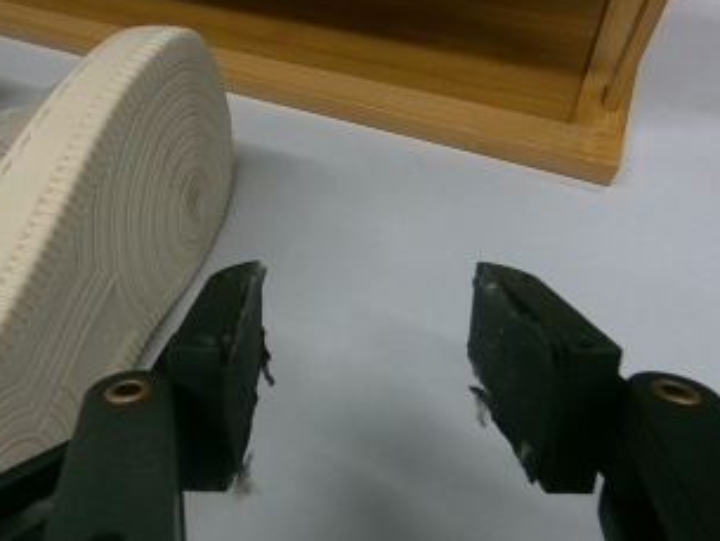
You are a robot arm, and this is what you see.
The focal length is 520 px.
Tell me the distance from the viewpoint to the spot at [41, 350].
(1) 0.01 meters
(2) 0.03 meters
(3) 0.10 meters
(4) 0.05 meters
(3)
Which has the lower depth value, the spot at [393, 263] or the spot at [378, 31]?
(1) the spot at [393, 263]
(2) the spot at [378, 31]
(1)
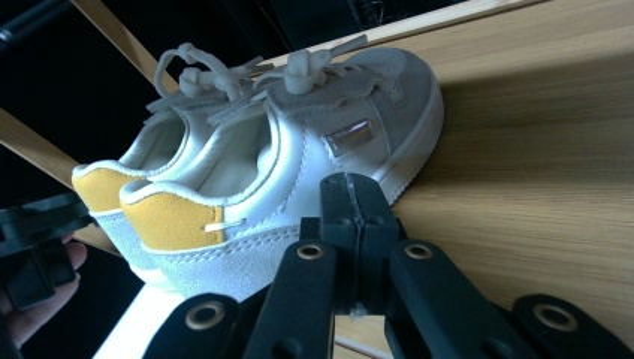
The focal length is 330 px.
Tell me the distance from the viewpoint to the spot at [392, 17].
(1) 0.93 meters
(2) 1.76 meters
(2)
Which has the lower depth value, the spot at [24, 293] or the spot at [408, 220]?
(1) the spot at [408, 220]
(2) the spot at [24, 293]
(1)
